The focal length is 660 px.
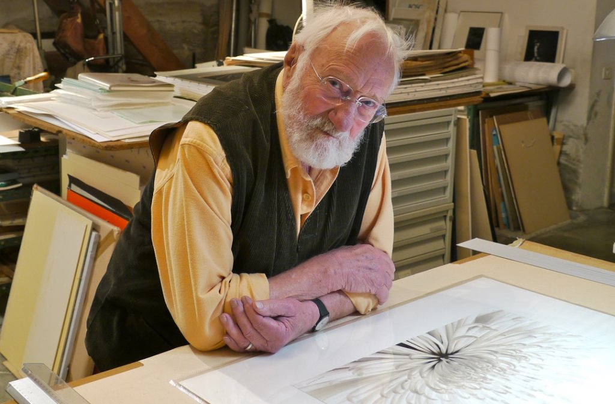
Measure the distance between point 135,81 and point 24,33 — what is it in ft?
6.49

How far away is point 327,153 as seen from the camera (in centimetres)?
139

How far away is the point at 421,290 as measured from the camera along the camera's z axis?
5.45 feet

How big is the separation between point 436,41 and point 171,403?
4.61 m

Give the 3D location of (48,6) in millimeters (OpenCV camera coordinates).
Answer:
(-1733, -1305, 4426)

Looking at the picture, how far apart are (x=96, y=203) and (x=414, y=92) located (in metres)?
1.31

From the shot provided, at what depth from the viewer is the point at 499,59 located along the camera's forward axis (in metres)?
4.82

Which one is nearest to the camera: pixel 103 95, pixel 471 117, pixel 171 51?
pixel 103 95

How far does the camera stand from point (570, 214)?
15.7 ft

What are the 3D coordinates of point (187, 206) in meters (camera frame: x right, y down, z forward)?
(-0.23, 0.01, 1.26)

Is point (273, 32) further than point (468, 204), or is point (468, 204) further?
point (273, 32)

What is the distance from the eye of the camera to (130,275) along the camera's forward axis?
4.96ft

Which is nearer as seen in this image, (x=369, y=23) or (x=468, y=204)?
(x=369, y=23)

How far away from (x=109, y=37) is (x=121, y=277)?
10.8ft

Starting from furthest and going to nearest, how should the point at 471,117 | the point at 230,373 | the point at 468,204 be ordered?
the point at 471,117
the point at 468,204
the point at 230,373

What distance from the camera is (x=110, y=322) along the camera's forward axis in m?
1.57

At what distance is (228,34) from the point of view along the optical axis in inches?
209

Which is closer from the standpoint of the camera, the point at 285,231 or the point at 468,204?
the point at 285,231

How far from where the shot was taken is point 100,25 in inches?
178

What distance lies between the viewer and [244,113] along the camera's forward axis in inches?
53.7

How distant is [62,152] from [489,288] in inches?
74.9

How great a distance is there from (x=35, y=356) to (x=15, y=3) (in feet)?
8.73

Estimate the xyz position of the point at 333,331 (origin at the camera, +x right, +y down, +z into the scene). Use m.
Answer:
(0.06, 0.28, 1.43)
